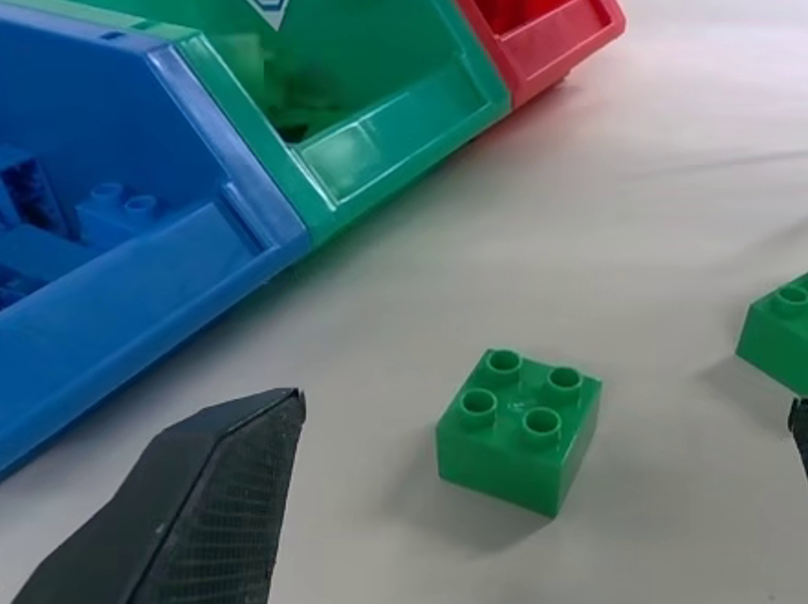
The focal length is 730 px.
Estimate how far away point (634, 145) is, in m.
0.323
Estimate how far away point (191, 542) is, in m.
0.066
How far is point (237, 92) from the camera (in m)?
0.204
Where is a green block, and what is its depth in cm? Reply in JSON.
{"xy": [517, 429], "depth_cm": 17.0}
